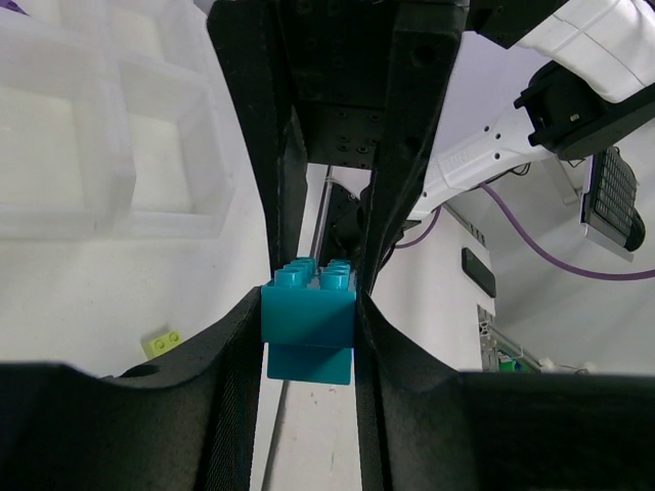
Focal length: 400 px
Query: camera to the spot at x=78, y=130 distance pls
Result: approx. 41.9 centimeters
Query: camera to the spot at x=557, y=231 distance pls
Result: approx. 115.9 centimeters
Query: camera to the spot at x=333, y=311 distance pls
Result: approx. 12.8 centimeters
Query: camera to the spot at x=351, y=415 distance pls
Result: approx. 55.7 centimeters
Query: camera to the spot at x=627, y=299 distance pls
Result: approx. 144.2 centimeters
